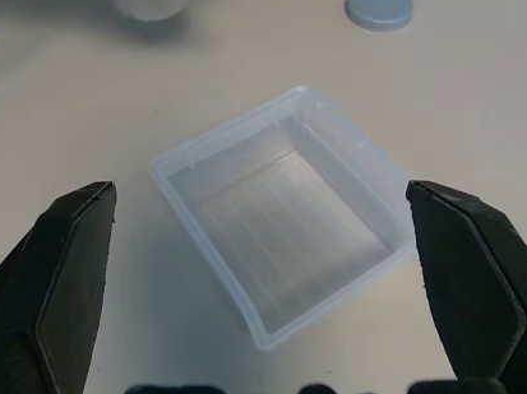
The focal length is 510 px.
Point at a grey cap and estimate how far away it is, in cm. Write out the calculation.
Pixel: (379, 5)
Endpoints: (345, 7), (414, 7)
Size in the image = 414 − 345 = 69 px
Real size ≈ 5.1 cm
Depth = focal length × real size / size in the image = 510 × 5.1 / 69 = 37.7 cm
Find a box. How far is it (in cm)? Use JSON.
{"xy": [287, 209], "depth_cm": 28.2}
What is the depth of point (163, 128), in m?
0.324
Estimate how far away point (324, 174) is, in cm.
29.5
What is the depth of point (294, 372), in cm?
22.6
